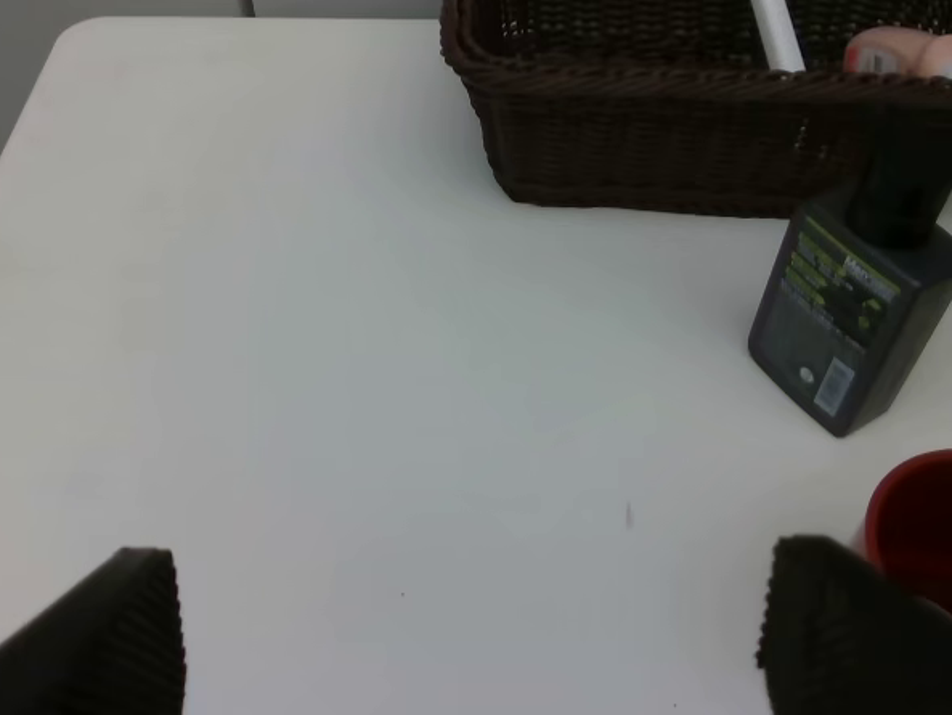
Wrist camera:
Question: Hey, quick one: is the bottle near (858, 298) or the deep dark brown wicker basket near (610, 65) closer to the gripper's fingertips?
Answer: the bottle

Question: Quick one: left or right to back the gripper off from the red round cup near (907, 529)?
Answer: left

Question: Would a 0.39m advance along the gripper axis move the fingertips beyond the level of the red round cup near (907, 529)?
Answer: yes

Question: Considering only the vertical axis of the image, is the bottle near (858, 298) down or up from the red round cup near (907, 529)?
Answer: up

